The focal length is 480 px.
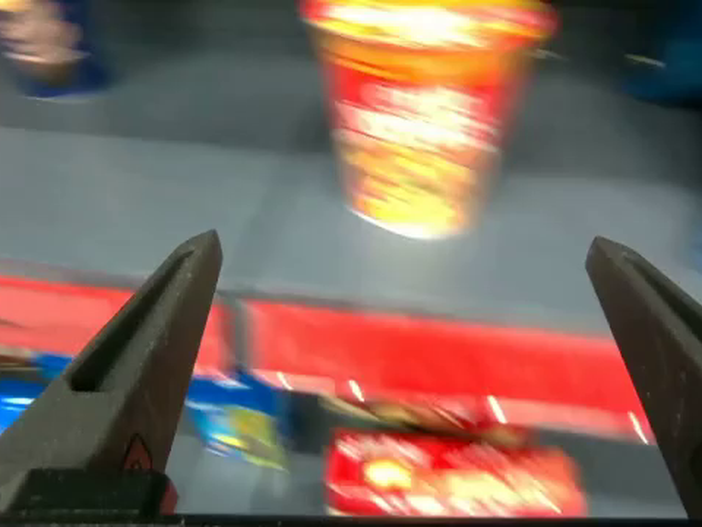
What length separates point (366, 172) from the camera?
9.77 inches

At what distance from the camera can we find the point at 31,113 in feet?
1.18

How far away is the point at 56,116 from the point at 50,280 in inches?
6.38

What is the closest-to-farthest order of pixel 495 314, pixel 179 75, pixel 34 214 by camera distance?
1. pixel 495 314
2. pixel 34 214
3. pixel 179 75

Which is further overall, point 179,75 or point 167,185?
point 179,75

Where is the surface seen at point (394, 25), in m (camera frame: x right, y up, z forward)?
(0.018, 0.099, 0.198)

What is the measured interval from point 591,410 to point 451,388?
6.7 centimetres

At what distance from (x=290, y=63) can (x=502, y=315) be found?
270 mm

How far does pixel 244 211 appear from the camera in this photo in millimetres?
271

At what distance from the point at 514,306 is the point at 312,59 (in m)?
0.27

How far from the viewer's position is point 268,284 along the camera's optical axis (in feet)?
0.79

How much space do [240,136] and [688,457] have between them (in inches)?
11.61

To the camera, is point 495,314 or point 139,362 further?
point 495,314

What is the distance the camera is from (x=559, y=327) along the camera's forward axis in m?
0.22

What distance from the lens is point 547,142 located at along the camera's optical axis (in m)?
0.30

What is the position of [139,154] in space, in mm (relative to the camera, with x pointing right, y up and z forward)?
(-134, 69, 312)

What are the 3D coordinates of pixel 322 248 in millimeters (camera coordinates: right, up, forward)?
(-15, 8, 251)

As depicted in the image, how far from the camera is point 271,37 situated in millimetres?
418

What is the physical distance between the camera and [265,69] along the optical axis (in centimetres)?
37.5

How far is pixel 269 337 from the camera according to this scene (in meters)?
0.24

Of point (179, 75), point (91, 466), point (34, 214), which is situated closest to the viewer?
point (91, 466)

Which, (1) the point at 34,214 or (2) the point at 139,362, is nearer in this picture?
(2) the point at 139,362

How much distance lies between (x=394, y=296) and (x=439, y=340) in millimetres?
30
